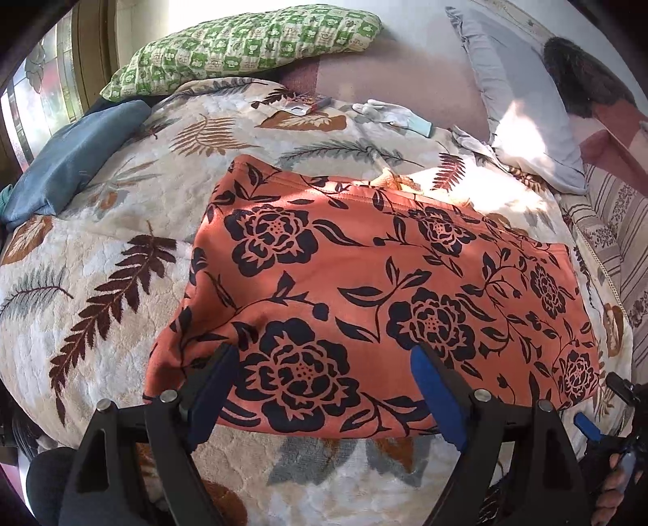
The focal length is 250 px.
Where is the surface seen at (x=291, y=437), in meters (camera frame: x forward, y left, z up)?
(0.137, 0.020, -0.104)

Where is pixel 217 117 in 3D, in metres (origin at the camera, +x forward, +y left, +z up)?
(0.363, 0.198, 0.301)

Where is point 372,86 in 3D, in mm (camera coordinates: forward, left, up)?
(437, -113, 441)

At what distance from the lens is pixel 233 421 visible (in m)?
0.12

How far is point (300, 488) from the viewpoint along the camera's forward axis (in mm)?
119

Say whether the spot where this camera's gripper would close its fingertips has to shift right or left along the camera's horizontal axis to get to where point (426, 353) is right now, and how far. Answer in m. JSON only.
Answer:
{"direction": "right", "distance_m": 0.045}

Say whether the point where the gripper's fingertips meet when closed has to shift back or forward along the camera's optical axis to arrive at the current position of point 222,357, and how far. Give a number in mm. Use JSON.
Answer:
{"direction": "back", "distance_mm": 36}

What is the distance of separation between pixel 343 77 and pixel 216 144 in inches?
14.05

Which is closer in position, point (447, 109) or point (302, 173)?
point (302, 173)

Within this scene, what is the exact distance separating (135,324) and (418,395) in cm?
21.2

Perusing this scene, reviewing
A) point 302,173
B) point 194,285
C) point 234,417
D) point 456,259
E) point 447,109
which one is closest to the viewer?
point 234,417

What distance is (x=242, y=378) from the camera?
0.13 meters

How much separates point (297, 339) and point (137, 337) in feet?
0.42

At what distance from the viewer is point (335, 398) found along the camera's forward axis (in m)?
0.13

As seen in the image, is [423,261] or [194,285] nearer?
[194,285]

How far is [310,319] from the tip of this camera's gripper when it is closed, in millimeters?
27

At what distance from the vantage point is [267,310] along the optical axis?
151 mm

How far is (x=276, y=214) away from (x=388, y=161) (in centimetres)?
23.5

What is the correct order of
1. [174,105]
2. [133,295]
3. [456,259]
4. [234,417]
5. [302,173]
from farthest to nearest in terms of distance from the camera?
[174,105], [302,173], [456,259], [133,295], [234,417]

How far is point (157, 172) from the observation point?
0.855 feet

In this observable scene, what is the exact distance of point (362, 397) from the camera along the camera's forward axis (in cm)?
13.1

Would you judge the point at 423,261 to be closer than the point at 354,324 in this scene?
No

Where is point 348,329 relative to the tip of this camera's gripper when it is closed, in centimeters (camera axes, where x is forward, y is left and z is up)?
(2.5, -1.6, 0.3)

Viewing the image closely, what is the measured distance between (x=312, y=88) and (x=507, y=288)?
0.57 meters

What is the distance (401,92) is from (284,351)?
593 mm

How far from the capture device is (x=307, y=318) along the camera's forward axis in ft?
0.51

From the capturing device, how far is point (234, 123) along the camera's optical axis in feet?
1.17
